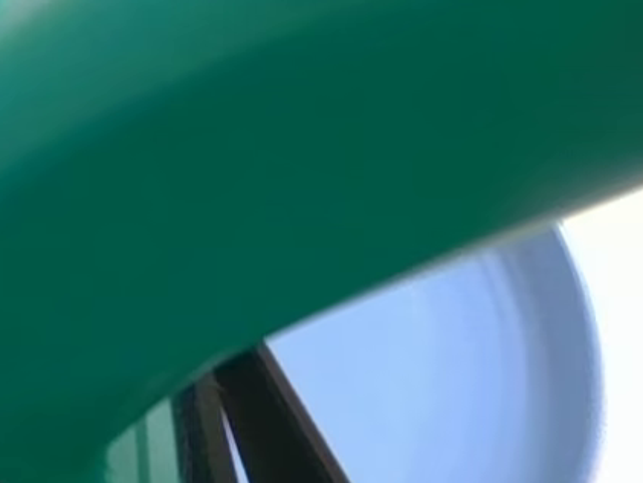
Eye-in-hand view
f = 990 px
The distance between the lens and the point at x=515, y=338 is 0.302 meters.
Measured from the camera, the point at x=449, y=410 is 0.305 meters away.
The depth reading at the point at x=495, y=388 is 0.303 meters.
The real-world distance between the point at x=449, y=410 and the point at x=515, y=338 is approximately 0.028 meters.
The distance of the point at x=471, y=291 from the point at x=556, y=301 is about 0.024 meters.
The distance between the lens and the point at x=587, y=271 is 0.309 meters.
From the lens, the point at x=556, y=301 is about 0.294 meters away.
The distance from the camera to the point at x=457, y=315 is 0.306 meters.
